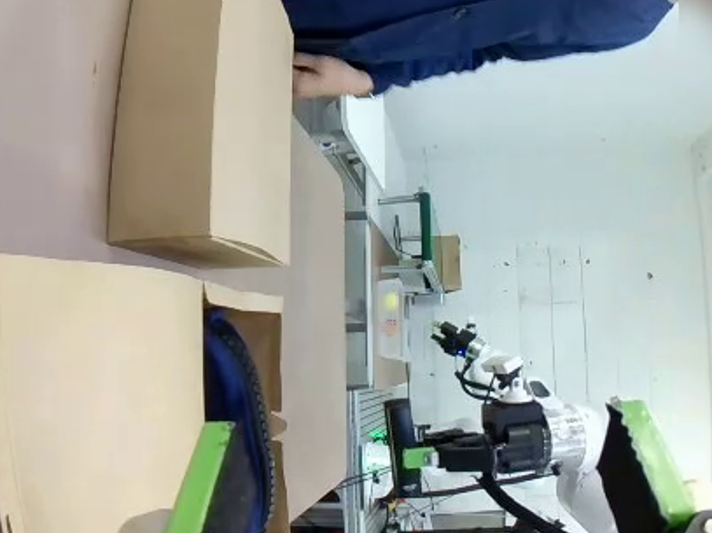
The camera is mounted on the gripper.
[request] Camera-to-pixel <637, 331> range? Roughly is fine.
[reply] 3.5 meters
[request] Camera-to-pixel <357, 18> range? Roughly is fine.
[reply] 0.8 meters
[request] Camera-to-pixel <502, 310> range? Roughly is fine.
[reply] 3.7 meters
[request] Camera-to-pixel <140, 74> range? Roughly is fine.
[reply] 0.5 meters
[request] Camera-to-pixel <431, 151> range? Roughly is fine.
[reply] 4.0 meters
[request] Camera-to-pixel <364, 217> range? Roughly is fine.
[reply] 2.1 meters
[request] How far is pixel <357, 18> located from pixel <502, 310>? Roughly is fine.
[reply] 3.1 meters
